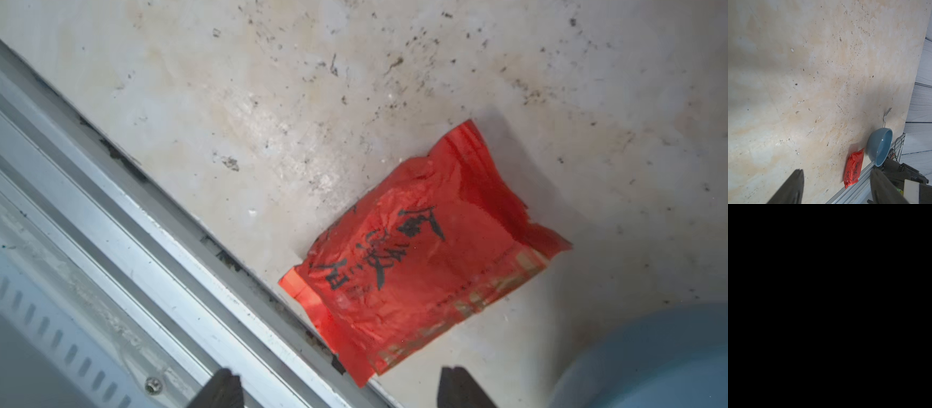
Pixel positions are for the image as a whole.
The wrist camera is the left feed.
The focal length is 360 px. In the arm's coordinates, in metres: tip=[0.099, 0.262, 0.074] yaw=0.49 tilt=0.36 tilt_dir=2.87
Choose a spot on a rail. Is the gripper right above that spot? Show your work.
Rail: at (59, 163)
Going straight down, the gripper lands at: (372, 295)
Gap right in the image ≈ -0.173 m
Gap up in the image ≈ 0.033 m
Image right, in the arm's axes = (cos(yaw), sin(yaw)) = (cos(0.49), sin(0.49)) = (0.882, 0.471)
Image up, in the arm's axes = (-sin(yaw), cos(yaw)) = (-0.471, 0.882)
Move = gap right * image right + gap up * image up = -0.173 * (0.882, 0.471) + 0.033 * (-0.471, 0.882) = (-0.168, -0.052) m
New position = tip + move = (0.099, 0.262) + (-0.168, -0.052) = (-0.069, 0.210) m
Length of the move = sqrt((-0.168)^2 + (-0.052)^2) = 0.176 m
Lined up (within 0.02 m)? 0.176 >= 0.02, so no
